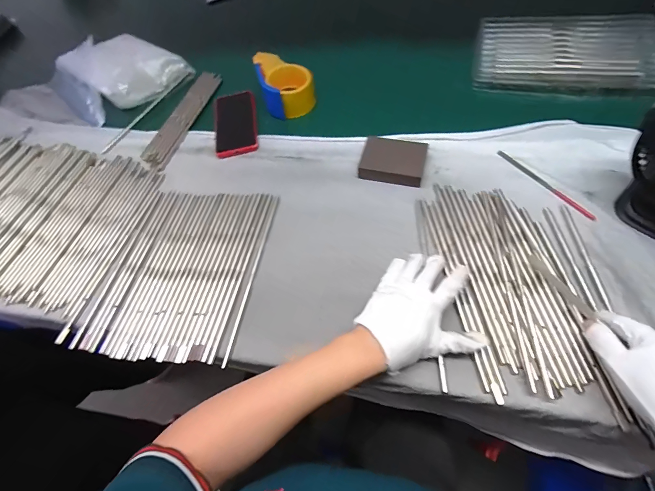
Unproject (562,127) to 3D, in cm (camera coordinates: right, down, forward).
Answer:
(36.5, -18.3, 50.1)

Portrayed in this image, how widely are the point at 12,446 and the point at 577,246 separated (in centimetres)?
94.3

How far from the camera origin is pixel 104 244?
1.634ft

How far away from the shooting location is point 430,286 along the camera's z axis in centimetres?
38.1

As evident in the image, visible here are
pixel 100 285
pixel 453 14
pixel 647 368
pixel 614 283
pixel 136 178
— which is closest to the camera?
pixel 647 368

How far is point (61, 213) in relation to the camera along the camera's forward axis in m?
0.524

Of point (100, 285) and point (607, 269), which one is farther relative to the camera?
point (100, 285)

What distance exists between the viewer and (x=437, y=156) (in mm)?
502

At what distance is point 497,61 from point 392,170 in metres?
0.295

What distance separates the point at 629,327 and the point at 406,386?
21.9 centimetres

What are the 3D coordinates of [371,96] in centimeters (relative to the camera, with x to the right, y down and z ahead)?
(14.5, -48.9, 105.9)

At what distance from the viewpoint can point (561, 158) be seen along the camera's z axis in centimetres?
47.6

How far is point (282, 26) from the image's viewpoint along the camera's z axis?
0.927 m

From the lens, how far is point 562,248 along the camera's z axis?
0.411 metres

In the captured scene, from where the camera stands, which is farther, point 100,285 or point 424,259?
point 100,285

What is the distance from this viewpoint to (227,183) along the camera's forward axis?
53.3 centimetres

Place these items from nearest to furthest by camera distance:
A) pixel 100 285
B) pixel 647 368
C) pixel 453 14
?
pixel 647 368 → pixel 100 285 → pixel 453 14

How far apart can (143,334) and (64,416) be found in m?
0.414

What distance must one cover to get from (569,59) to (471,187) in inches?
11.33

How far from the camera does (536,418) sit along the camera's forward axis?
0.339 m

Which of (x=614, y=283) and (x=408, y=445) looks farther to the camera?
(x=408, y=445)

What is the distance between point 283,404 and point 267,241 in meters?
0.233

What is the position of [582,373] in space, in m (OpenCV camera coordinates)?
(0.267, 0.133, 0.338)
